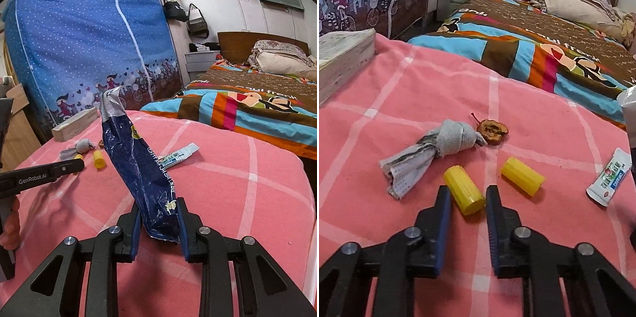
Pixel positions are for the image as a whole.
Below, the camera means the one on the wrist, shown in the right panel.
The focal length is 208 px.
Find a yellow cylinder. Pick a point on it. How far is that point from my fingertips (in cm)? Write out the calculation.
Where the fingertips would meet: at (466, 195), depth ≈ 13.1 cm
Yellow cylinder: at (464, 194), depth ≈ 11.6 cm
Ahead = object depth − fingertip depth = 11.6 − 13.1 = -1.5 cm
Right of the fingertips ≈ -0.1 cm
Down from the fingertips ≈ -0.5 cm
Distance = √(ahead² + right² + down²) = √((-1.5)² + (-0.1)² + (-0.5)²) = 1.6 cm
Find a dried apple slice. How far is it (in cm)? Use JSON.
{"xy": [492, 131], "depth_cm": 16.5}
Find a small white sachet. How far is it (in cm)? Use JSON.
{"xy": [610, 177], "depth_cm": 15.2}
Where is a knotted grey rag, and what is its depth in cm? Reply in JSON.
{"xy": [430, 149], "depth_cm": 12.9}
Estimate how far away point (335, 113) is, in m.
0.154
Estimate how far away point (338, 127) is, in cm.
14.4
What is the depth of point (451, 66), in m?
0.234
